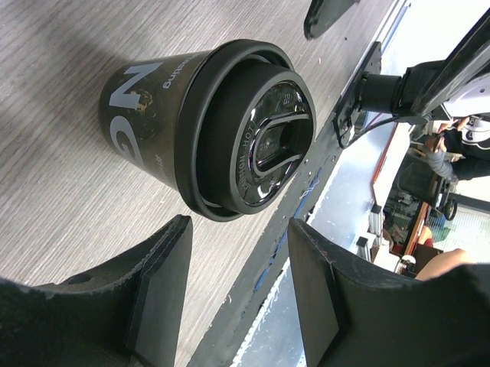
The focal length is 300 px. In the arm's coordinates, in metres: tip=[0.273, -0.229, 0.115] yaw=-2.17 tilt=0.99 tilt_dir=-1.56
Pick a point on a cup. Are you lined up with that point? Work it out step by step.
Cup: pixel (199, 126)
Spot straight below the gripper: (226, 217)
Error right in the picture ≈ -0.021 m
Error up in the picture ≈ 0.050 m
Picture right, in the arm's axes = (cos(yaw), sin(yaw)) = (cos(-2.17), sin(-2.17)) = (-0.564, -0.826)
Picture up, in the arm's axes = (-sin(yaw), cos(yaw)) = (0.826, -0.564)
Move = error right × picture right + error up × picture up = -0.021 × (-0.564, -0.826) + 0.050 × (0.826, -0.564) = (0.053, -0.011) m
Target = tip + move = (0.273, -0.229) + (0.053, -0.011) = (0.326, -0.240) m
Length of the move = √(0.053² + (-0.011)²) = 0.054 m
Lined up (within 0.02 m)? 0.054 ≥ 0.02, so no
